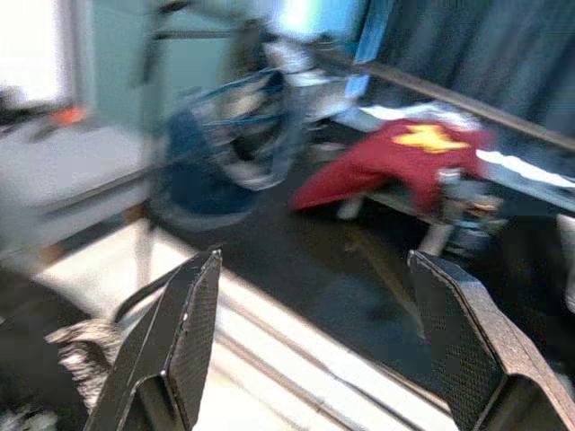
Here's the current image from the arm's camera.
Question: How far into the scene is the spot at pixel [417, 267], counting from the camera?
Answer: 10.7 centimeters or so.

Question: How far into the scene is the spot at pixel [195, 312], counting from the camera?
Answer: 8.3 centimeters or so.

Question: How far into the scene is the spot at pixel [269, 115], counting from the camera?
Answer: 65.7 centimeters or so.

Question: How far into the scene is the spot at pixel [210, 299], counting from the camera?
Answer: 9.7 centimeters or so.

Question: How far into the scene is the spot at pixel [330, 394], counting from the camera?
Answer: 97.9 centimeters or so.

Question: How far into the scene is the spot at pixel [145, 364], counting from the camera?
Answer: 6.9 centimeters or so.

